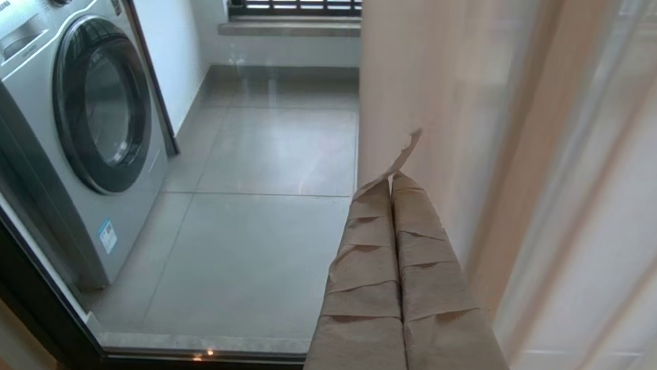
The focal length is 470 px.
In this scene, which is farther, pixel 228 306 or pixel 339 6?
pixel 339 6

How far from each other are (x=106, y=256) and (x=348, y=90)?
42.71 inches

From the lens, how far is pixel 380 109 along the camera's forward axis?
48.0 cm

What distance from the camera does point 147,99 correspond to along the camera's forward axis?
1.457 m

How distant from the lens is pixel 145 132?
4.722 ft

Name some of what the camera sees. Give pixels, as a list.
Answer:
- sheer curtain [609, 166]

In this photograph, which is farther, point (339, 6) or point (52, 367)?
point (339, 6)

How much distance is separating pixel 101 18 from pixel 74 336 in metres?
0.768

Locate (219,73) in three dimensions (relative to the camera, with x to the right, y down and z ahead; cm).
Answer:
(-45.9, -46.2, 204.5)

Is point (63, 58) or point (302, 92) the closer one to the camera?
point (63, 58)

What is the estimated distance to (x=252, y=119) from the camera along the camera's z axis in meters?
1.864

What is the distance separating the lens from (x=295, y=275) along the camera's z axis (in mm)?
1372

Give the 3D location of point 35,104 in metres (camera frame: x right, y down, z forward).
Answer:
(-0.608, -0.164, 1.015)

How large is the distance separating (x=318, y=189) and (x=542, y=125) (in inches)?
46.00

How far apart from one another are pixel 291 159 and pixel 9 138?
877 mm

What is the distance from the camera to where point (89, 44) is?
1170 mm

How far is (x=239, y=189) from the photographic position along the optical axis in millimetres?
1625

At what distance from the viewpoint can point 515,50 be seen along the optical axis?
15.96 inches
